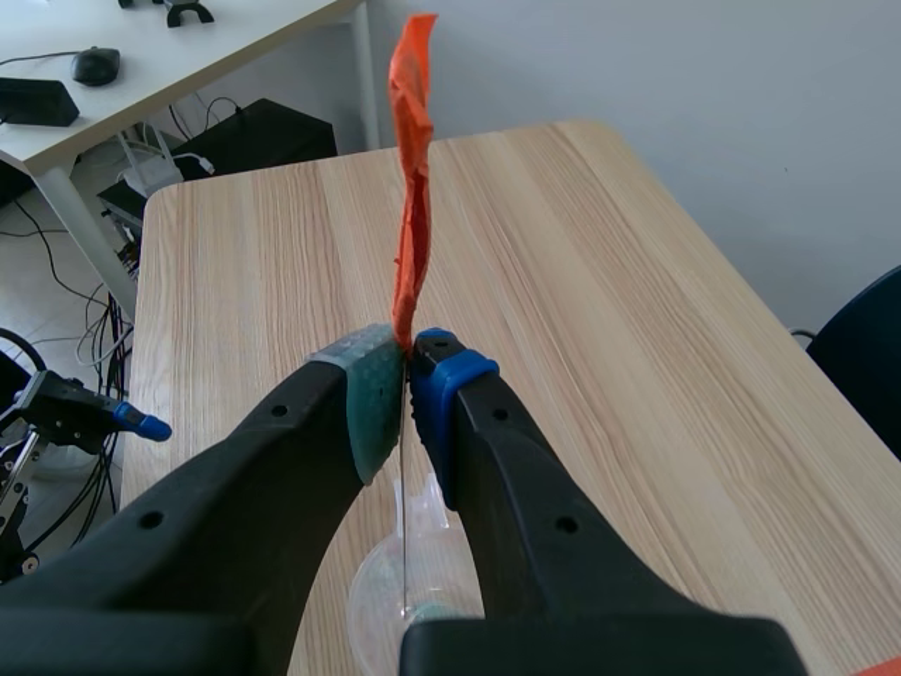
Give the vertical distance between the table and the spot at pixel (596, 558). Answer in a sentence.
Its height is 34.7 cm.
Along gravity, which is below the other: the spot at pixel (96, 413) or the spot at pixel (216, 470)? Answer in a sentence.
It's the spot at pixel (96, 413).
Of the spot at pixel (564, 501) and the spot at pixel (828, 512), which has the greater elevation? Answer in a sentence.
It's the spot at pixel (564, 501).
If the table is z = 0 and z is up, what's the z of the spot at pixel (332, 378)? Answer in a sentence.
Its height is 32.8 cm.
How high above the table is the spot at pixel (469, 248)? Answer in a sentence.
Its height is 0.0 cm.
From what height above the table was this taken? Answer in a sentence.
It's 40.9 cm up.
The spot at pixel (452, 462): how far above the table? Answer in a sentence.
It's 31.2 cm up.
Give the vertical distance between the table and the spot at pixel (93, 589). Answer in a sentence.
Its height is 35.2 cm.
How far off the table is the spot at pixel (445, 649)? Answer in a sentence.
Its height is 36.1 cm.
